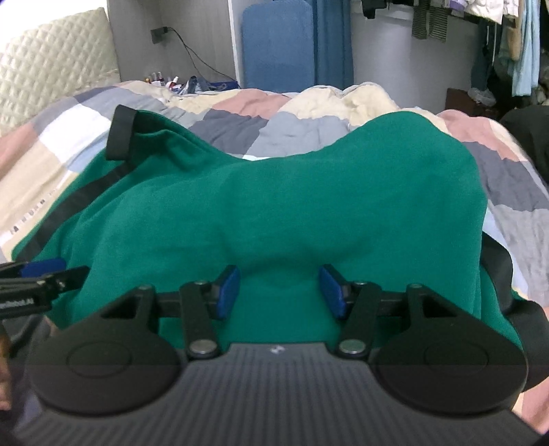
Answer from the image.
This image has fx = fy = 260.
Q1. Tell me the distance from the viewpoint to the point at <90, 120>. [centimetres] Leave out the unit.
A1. 49.4

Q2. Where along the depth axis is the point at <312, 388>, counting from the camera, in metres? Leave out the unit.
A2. 0.044

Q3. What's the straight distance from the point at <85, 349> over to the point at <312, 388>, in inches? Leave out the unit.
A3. 2.2

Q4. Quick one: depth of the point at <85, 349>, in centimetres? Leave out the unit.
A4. 4.3

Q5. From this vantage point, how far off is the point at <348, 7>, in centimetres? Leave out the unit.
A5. 140.1

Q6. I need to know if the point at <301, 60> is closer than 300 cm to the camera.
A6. Yes.

